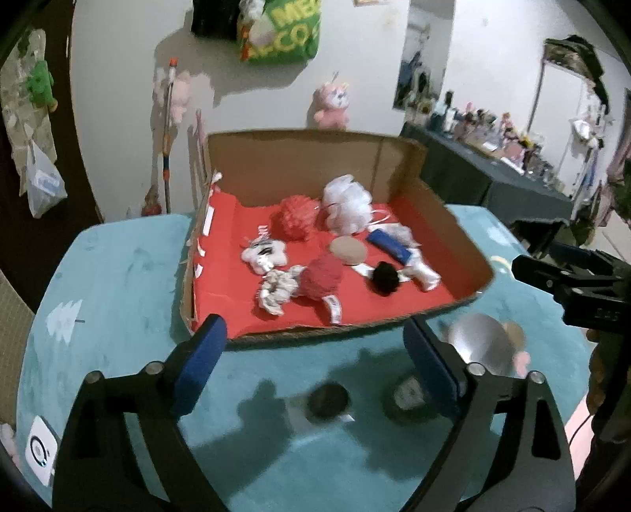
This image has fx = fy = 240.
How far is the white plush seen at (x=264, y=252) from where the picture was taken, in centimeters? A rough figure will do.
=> Close to 32 cm.
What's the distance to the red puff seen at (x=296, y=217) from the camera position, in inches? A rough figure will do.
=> 13 in, roughly.
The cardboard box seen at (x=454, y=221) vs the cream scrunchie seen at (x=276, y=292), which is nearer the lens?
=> The cream scrunchie sits closer.
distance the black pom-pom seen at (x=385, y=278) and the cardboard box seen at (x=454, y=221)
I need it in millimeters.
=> My estimate is 149 mm.
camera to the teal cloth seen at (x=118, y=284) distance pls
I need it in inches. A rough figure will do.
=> Approximately 10 in.
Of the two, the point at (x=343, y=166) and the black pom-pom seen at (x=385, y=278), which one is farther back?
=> The point at (x=343, y=166), by depth.
